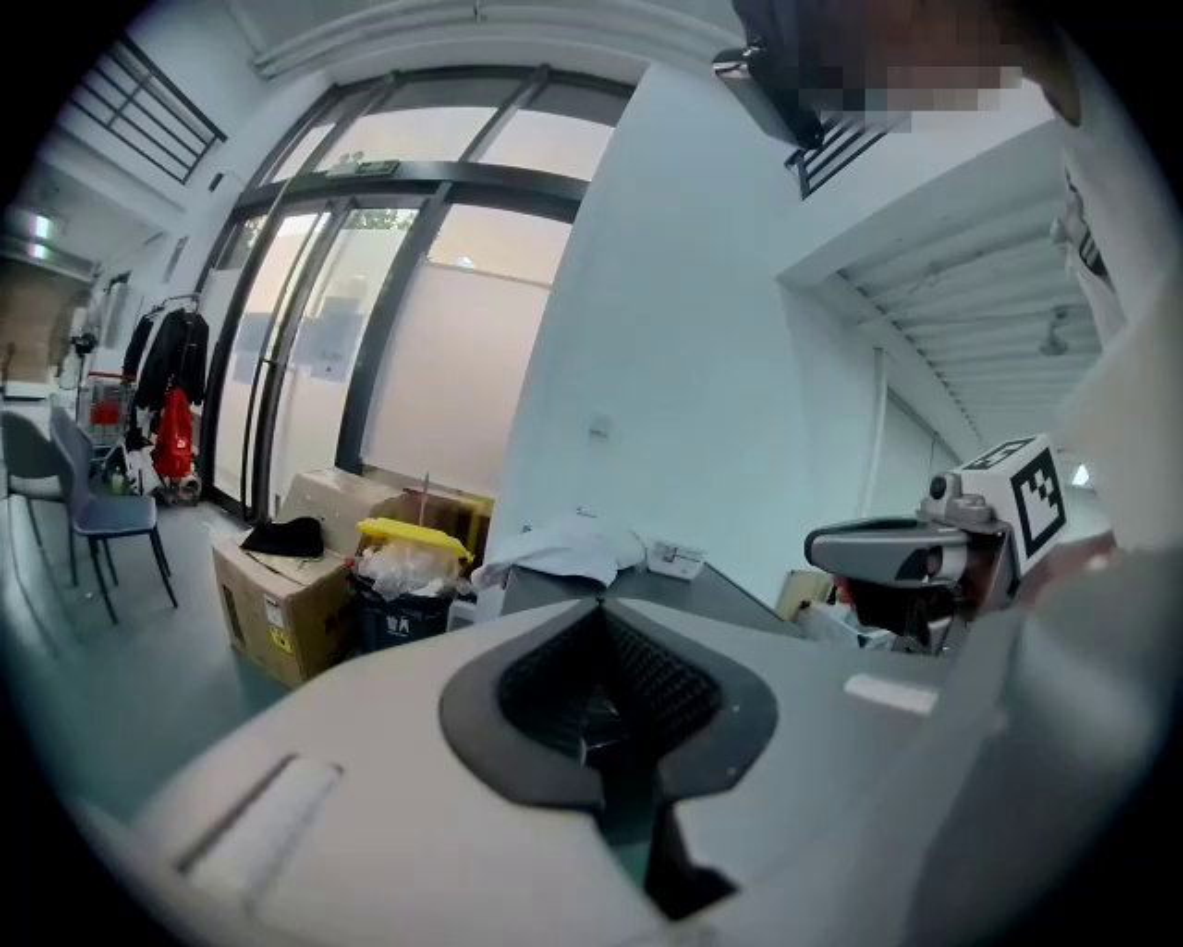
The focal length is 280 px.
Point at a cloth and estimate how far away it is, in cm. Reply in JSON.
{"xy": [577, 544], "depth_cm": 55.0}
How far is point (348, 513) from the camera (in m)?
0.910
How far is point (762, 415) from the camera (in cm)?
131.2
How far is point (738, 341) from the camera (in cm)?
125.6
